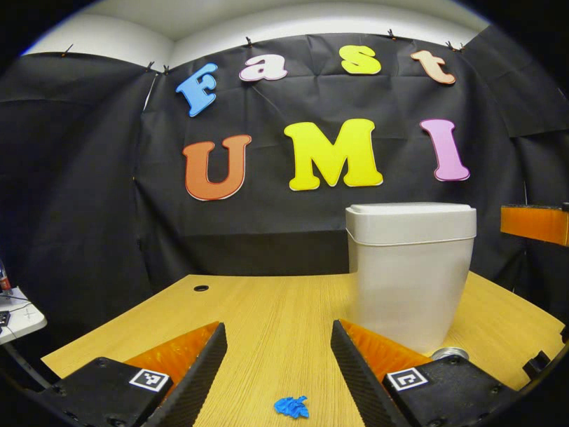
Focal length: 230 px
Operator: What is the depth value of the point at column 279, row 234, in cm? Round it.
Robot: That's 78 cm.
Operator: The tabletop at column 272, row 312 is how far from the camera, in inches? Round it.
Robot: Maybe 19 in.
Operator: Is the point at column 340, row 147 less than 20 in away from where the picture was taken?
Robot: no
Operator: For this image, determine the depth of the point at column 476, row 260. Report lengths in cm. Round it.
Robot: Roughly 65 cm.
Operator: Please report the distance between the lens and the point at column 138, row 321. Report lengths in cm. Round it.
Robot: It's about 40 cm away.
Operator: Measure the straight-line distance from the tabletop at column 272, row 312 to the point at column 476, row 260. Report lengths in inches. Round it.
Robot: roughly 33 in
